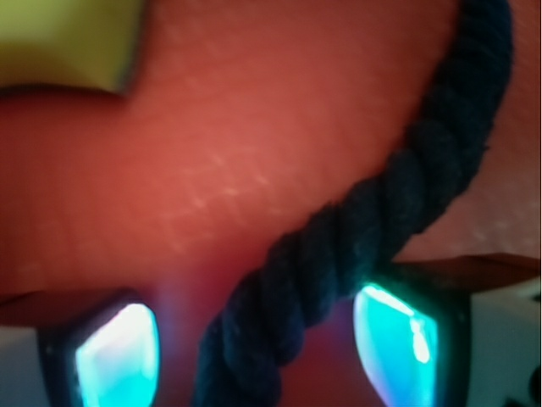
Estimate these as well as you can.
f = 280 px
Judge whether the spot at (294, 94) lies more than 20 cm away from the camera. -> No
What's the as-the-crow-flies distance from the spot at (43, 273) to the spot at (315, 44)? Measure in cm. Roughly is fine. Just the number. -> 10
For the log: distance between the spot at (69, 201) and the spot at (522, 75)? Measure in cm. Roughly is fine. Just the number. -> 15
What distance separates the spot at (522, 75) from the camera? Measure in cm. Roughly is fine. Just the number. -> 8
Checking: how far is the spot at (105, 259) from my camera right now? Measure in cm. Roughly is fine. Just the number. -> 8
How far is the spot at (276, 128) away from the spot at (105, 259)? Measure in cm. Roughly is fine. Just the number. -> 6
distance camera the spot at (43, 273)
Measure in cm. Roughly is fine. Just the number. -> 7
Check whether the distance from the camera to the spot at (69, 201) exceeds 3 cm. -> Yes
